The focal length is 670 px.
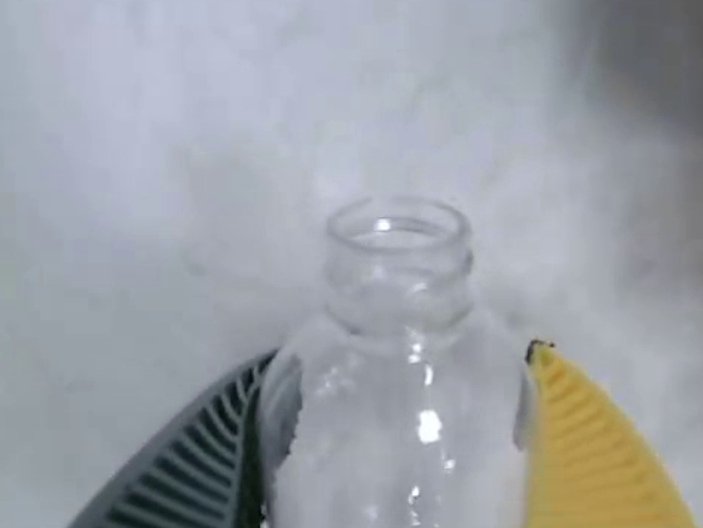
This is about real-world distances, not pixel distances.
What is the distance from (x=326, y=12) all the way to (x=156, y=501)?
0.313 feet

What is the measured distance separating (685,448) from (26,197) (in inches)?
5.88

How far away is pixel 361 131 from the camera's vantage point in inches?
5.40

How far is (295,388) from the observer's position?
0.451 feet

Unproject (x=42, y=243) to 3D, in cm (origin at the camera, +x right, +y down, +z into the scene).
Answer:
(-6.6, -0.4, 14.7)

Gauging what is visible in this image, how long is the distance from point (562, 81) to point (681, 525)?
0.271ft

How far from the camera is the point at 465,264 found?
13.9 centimetres

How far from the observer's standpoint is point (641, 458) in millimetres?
114

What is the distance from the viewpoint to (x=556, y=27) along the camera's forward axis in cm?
13.1

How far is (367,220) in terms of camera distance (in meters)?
0.140

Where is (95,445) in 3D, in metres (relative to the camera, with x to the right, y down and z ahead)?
(-0.057, 0.040, 0.152)

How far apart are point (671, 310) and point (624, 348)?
0.012 metres

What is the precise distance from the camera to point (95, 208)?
0.475 ft

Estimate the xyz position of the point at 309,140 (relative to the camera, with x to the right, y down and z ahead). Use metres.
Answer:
(-0.009, -0.025, 0.138)

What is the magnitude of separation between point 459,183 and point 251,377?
5.9 centimetres

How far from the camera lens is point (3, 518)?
15.7 cm

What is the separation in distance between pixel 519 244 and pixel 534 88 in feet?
0.103

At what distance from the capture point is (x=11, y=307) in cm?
15.0
